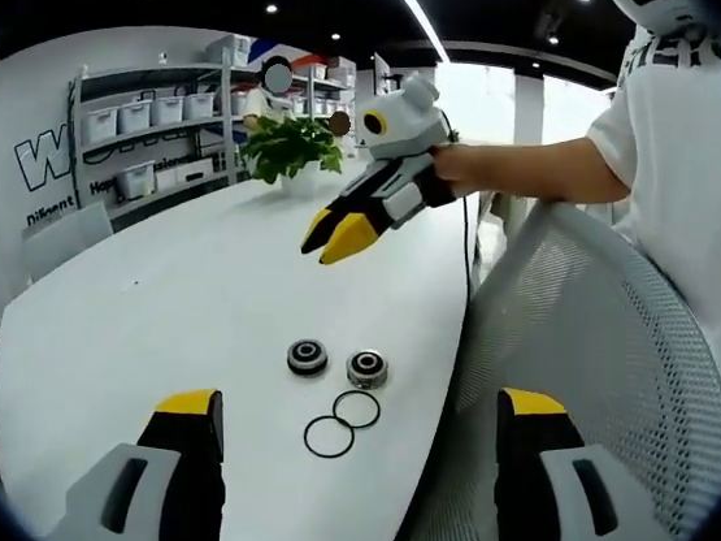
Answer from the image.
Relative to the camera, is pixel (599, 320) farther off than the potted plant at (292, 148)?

no

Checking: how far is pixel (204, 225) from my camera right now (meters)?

0.723m

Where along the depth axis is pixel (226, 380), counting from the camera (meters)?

0.258m

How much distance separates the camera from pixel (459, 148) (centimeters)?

25.7cm

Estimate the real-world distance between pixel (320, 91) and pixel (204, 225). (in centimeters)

424.8cm

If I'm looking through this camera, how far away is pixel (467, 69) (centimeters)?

426.9cm

